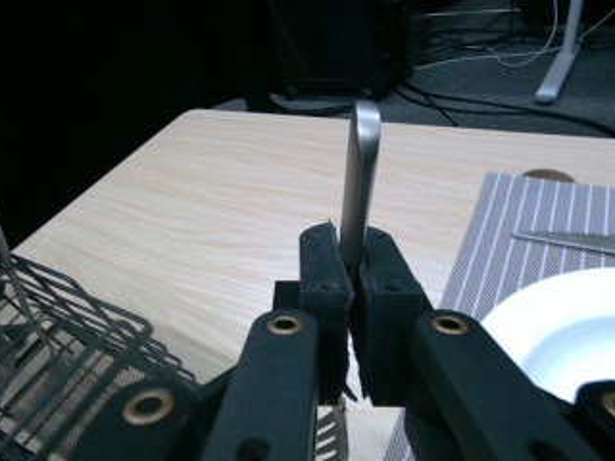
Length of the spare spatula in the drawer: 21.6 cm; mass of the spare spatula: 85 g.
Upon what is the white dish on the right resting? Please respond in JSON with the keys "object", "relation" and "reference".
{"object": "white dish", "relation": "on", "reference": "striped placemat"}
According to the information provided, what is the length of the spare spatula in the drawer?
The spare spatula in the drawer is 21.6 cm long.
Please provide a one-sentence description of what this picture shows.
A black gripper holds a flat metallic object upright above a light wooden table, with a black wire rack on the left and a table setting on the right.
Need depth of point (569, 131) from the camera. A rough figure will do. Reply in plain English.
I'd say 1.4 meters.
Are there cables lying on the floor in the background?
Yes, there are.
Camera distance of point (435, 35)? A rough figure will do. Reply in plain English.
Approximately 2.2 meters.
Which would the camera see as farther away: the white plate at (610, 337) or point (329, 283)? Reply in plain English.
The white plate at (610, 337), it's more distant.
